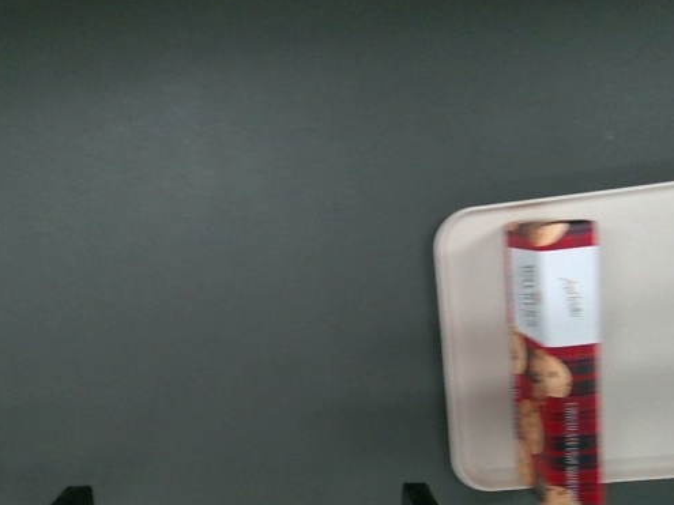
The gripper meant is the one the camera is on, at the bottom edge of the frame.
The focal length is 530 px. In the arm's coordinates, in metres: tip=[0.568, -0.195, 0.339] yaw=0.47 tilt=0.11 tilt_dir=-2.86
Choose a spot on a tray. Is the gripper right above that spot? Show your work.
Tray: at (643, 311)
Going straight down, the gripper lands at: (306, 320)
Error right in the image ~ 0.297 m
Error up in the image ~ 0.009 m
Image right, in the arm's axes = (cos(yaw), sin(yaw)) = (cos(0.47), sin(0.47)) = (0.892, 0.453)
Image up, in the arm's axes = (-sin(yaw), cos(yaw)) = (-0.453, 0.892)
Move = error right * image right + error up * image up = 0.297 * (0.892, 0.453) + 0.009 * (-0.453, 0.892) = (0.261, 0.143) m
Goal = tip + move = (0.568, -0.195) + (0.261, 0.143) = (0.829, -0.052) m
Distance to move = sqrt(0.261**2 + 0.143**2) = 0.298 m
Lined up (within 0.02 m)? 0.298 >= 0.02, so no
